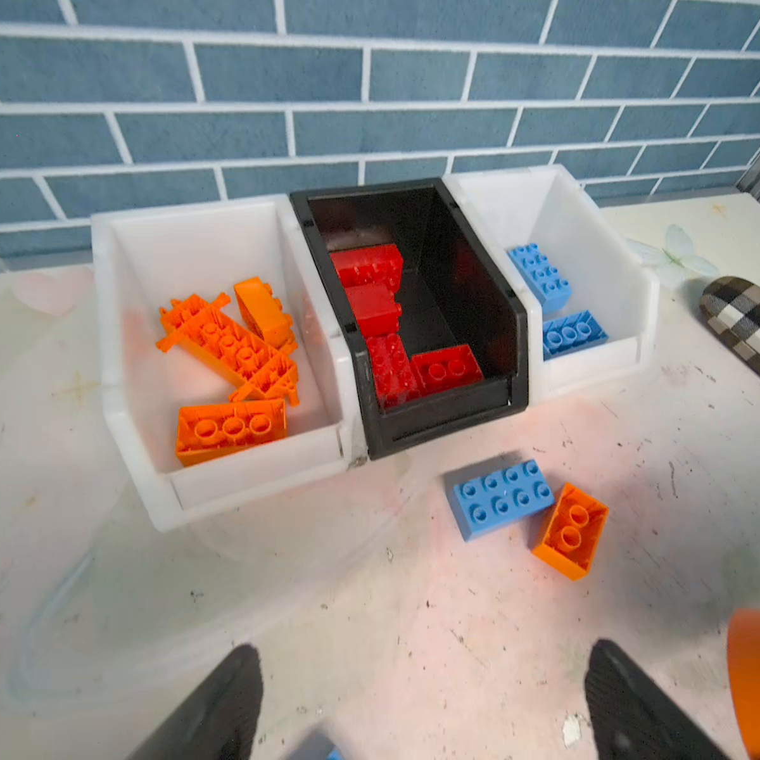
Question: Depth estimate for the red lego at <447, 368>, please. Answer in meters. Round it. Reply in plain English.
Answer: From the viewpoint of this photo, the red lego at <447, 368> is 0.32 meters away.

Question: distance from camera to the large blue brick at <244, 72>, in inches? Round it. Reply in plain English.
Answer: The camera is separated from the large blue brick at <244, 72> by 12 inches.

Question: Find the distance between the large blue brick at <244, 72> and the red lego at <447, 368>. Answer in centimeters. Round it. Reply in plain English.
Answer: The Euclidean distance from the large blue brick at <244, 72> to the red lego at <447, 368> measures 25 centimeters.

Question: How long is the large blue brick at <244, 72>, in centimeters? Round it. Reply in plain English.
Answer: Along its longest axis, the large blue brick at <244, 72> measures 12 centimeters.

